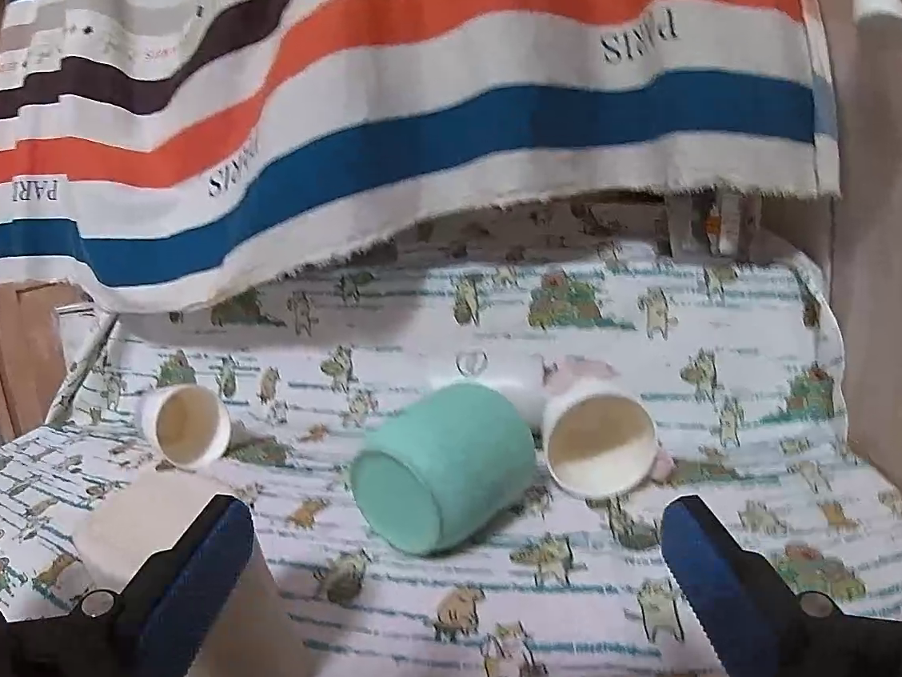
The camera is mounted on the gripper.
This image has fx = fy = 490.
Q: Any idea how wide the teal mug near (433, 474) is?
A: About 11.6 cm
Q: Say the depth of the teal mug near (433, 474).
A: About 25.2 cm
Q: what is distance of the white cup near (185, 421) to the camera
A: About 41.0 cm
Q: what is distance between the teal mug near (433, 474) and the white cup near (185, 421)
A: About 29.2 cm
